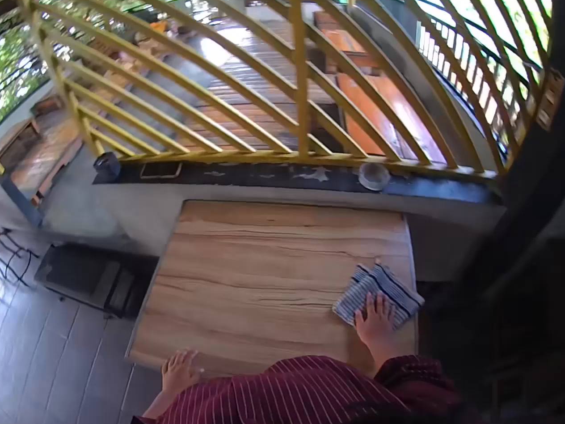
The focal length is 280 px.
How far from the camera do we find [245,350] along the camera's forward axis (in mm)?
636

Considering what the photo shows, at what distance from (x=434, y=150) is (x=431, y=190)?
1.468ft

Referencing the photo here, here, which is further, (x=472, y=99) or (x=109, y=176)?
(x=109, y=176)

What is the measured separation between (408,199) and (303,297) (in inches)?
20.13

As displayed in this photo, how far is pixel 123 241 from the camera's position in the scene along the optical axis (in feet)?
4.340

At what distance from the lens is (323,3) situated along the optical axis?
54.7 centimetres

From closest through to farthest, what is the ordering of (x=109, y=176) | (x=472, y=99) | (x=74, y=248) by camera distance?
(x=472, y=99)
(x=109, y=176)
(x=74, y=248)

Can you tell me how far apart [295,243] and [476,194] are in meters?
0.761

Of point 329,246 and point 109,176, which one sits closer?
point 329,246

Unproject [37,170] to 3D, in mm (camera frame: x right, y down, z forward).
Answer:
(-2239, -426, 1764)

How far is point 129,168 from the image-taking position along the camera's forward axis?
1.017 m

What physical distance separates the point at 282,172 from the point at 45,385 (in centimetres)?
199.3

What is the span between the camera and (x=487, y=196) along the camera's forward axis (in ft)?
2.914

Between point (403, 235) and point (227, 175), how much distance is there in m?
0.657

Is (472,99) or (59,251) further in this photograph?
(59,251)

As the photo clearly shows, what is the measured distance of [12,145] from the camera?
89.40 inches

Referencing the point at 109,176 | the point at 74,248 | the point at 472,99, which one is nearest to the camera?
the point at 472,99

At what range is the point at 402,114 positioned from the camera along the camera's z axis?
1.737 m

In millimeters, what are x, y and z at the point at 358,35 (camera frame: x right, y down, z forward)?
(231, -484, 627)

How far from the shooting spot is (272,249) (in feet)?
2.819

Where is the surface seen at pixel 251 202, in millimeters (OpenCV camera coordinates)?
(-109, -35, 965)

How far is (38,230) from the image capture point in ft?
4.974

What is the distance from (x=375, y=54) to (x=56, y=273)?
2.357 meters
